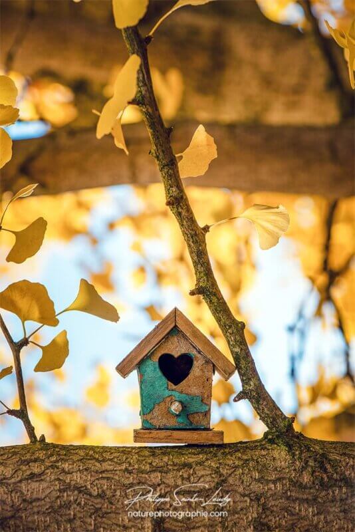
Query: How long does the yellow ginkgo leaf at (119, 96) measure from end to end? No need to be exact.
Result: I'd guess 6 cm.
Query: Estimate the birdhouse's real width, not how big it looks in the image. No need to be exact.
Result: Maybe 9 cm.
Query: What gripper opening do I need for the wooden birdhouse roof? No need to be exact.
Result: I'd estimate 9 cm.
Query: Kindly provide the distance between the wooden birdhouse roof at (191, 336) and the weathered wood plank at (178, 436). No need to be exact.
Result: They're about 9 cm apart.
Query: What's the biggest dimension of the weathered wood plank at (178, 436)? No need to be exact.
Result: Approximately 8 cm.
Query: How far apart, point to point, are the yellow ginkgo leaf at (119, 96) and the birdhouse at (175, 382)? No need to be exact.
Result: It's about 29 cm.
